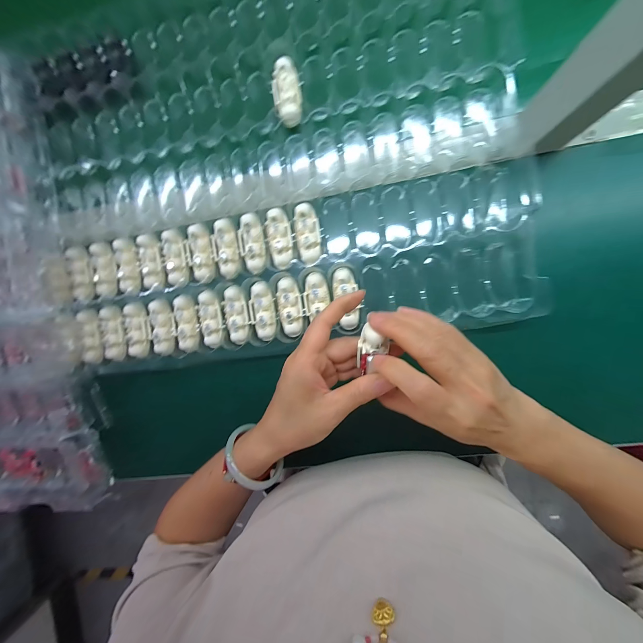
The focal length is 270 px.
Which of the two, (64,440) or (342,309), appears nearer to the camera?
(342,309)

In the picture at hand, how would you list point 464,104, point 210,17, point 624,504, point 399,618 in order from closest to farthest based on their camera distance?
point 399,618 → point 624,504 → point 464,104 → point 210,17

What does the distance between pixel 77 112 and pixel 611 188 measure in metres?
0.577

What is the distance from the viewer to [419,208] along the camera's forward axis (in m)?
0.277

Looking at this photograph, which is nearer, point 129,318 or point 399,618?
point 399,618

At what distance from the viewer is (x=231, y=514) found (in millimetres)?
295

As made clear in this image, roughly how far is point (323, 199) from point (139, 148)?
0.734 feet

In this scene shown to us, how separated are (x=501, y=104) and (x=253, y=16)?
0.897 feet

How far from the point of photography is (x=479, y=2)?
25.7 cm

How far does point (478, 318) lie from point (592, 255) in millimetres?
137

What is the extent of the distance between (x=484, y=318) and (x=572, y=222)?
0.136m

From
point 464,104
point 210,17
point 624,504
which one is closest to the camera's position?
point 624,504

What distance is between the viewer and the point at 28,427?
0.995 ft

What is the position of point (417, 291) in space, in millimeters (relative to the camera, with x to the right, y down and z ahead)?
(99, -31, 282)

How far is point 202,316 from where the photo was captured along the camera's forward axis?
309mm

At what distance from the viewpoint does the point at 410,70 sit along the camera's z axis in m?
0.270

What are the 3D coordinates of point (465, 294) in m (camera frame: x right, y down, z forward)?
(0.144, -0.027, 0.272)

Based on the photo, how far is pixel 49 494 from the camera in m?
0.310

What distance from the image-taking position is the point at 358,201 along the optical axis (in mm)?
287

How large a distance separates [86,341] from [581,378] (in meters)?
0.554

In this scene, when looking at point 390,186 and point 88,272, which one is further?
point 88,272

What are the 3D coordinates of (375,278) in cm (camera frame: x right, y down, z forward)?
(5.8, -4.6, 28.9)

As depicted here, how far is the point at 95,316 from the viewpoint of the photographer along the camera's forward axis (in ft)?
1.060
